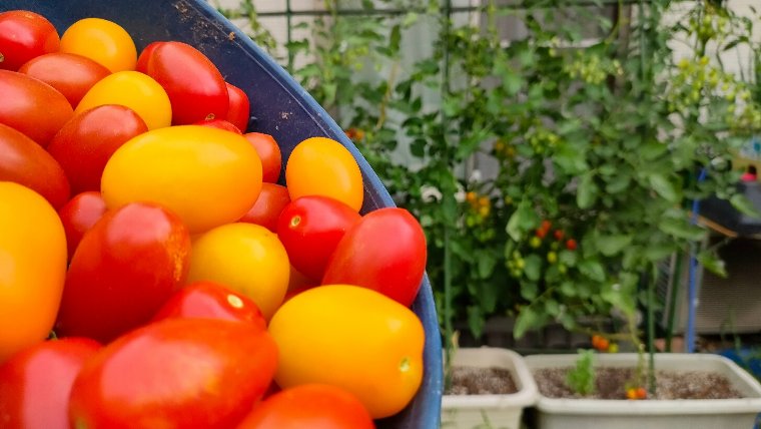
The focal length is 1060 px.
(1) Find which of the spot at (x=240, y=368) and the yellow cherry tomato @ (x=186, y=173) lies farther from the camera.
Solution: yellow cherry tomato @ (x=186, y=173)
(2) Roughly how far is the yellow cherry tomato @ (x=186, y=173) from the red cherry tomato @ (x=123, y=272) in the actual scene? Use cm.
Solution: 3.9
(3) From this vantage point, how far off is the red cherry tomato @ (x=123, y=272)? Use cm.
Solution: 24.3
